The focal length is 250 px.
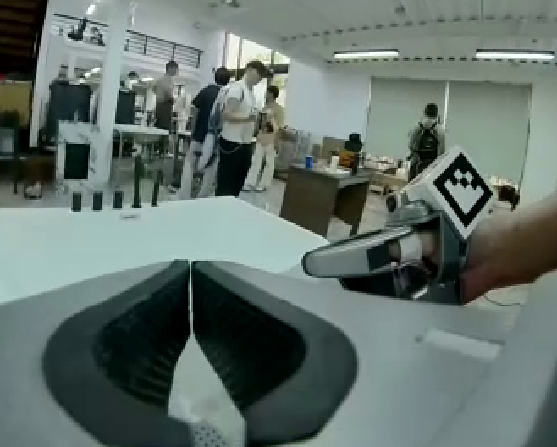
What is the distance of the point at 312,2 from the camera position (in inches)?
111.69

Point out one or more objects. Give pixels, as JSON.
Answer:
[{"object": "mat", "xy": [97, 256]}]

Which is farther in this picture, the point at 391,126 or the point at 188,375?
the point at 391,126

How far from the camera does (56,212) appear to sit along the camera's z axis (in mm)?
852

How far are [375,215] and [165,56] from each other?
211.48 inches

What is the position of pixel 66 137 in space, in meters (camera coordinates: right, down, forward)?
(-2.162, -0.776, 1.940)

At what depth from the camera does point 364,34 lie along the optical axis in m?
3.747

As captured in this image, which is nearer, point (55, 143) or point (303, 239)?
point (303, 239)

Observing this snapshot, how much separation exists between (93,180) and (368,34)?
15.767ft

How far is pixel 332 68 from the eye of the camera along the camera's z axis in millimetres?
5743

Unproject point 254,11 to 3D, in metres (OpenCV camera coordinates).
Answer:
(-0.133, -3.295, 3.197)

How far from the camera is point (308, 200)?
224.7 cm

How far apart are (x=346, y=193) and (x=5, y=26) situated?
5.258 meters

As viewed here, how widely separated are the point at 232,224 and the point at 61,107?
9.402 feet

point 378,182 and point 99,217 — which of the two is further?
point 378,182

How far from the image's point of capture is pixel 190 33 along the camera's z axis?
450.9cm

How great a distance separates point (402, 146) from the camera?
5837mm

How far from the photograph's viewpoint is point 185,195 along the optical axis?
3.014 m
